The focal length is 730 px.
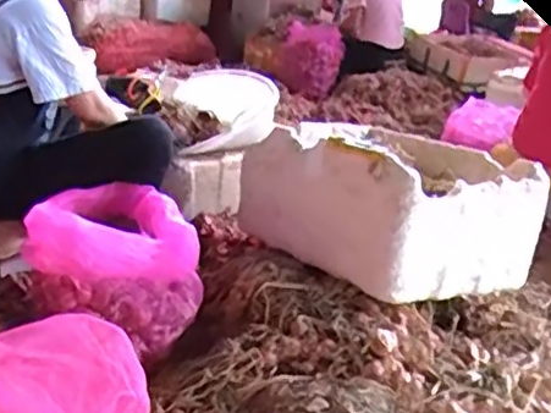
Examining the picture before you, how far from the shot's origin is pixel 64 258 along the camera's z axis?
135.5cm

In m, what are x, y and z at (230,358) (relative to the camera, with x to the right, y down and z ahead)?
(-0.083, 0.278, 1.336)

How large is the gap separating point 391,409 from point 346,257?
34.2 centimetres

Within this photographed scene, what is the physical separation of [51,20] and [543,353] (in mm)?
1235

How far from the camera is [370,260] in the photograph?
57.20 inches

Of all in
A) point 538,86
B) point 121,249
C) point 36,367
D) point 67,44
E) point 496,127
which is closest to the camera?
point 36,367

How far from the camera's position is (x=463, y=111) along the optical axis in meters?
2.756

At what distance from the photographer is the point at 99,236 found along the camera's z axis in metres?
1.331

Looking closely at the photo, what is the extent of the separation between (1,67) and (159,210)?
453 mm

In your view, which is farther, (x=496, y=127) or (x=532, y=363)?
(x=496, y=127)

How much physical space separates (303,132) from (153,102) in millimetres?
428

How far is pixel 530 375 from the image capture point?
1396 mm

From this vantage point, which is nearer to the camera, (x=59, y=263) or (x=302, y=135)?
(x=59, y=263)

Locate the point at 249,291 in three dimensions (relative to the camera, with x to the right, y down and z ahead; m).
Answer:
(-0.051, 0.170, 1.466)

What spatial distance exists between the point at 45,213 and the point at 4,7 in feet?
1.483

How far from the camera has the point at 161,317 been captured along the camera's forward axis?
54.45 inches

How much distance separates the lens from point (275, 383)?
130.6 centimetres

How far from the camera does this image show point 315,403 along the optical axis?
47.91 inches

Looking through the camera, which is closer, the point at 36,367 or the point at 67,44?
the point at 36,367

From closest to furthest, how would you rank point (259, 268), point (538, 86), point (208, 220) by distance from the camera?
point (259, 268) < point (208, 220) < point (538, 86)

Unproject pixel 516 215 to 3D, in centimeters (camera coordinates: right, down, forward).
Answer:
(50.2, 1.9, 154.3)

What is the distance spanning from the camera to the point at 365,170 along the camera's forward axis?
4.684ft

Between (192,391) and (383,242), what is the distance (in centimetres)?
45.6
